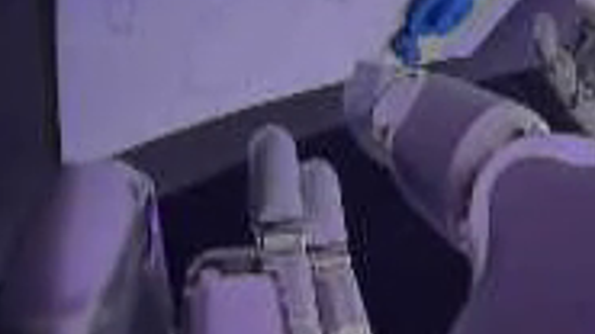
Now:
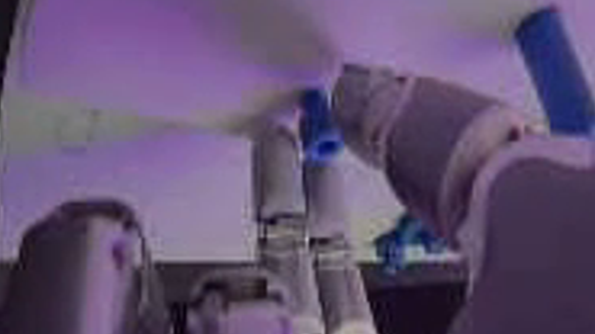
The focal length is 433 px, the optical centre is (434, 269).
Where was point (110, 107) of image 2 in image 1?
out of view
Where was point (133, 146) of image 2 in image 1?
[170, 2]
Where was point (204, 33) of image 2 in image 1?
out of view
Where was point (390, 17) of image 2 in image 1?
out of view
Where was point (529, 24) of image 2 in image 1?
out of view
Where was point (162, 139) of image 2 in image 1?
out of view
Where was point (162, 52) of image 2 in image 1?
out of view
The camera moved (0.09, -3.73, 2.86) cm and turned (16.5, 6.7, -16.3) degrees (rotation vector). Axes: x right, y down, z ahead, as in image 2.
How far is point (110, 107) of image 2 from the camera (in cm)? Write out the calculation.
Same point in image 1: out of view, so can't triangulate
Estimated depth: about 10.0 cm
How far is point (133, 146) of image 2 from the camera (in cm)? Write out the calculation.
Same point in image 1: (170, 2)
Lens distortion: too large to triangulate
Estimated depth: about 11.8 cm
